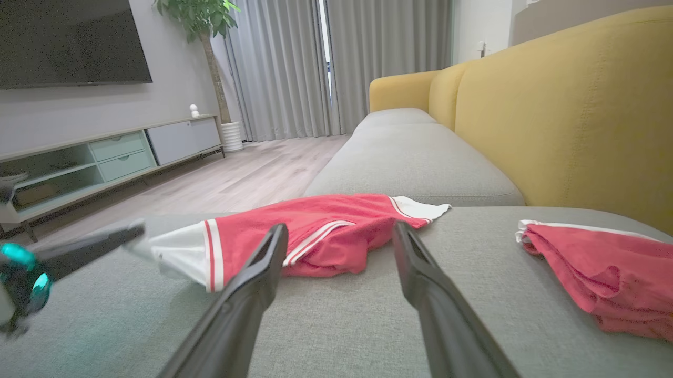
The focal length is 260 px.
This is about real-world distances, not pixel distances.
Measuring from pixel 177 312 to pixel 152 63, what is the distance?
3.25 metres

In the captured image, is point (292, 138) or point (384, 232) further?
point (292, 138)

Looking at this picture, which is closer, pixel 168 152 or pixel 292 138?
pixel 168 152

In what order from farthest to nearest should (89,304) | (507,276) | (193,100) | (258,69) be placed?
(258,69) → (193,100) → (89,304) → (507,276)

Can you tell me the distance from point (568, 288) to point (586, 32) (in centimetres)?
55.0

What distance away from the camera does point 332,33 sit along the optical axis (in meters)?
3.30

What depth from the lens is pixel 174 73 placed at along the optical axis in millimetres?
2826

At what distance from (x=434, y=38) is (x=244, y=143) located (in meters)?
2.99

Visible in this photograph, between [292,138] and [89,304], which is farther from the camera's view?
[292,138]

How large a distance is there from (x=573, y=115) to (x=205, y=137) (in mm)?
3043

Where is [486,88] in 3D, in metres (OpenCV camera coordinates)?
(0.555, -0.449, 0.942)

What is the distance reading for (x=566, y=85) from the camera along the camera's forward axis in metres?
0.48

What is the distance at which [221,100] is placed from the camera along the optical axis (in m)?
3.24

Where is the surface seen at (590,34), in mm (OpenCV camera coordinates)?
(473, -326, 449)

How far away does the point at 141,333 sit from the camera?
256 millimetres

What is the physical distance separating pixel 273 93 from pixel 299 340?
13.389 feet

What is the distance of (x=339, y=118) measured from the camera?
12.191ft

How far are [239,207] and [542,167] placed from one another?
1.48 m

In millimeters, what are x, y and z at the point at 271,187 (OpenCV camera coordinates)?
(-468, -158, 1865)

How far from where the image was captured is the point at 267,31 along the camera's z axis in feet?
11.33

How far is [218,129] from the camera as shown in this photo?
300.7 cm

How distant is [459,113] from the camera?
1.38 m

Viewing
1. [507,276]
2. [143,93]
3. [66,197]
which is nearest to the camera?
[507,276]
